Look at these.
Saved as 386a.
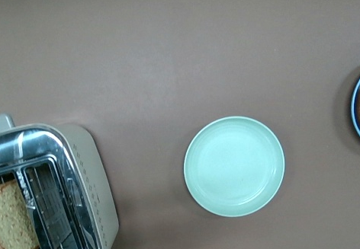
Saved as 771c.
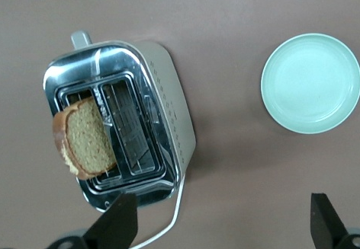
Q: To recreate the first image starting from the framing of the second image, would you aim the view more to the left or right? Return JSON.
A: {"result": "right"}
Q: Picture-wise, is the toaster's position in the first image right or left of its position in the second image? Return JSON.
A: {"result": "left"}
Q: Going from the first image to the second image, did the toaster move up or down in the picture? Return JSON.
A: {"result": "up"}
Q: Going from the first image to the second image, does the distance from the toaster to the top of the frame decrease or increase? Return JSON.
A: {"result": "decrease"}
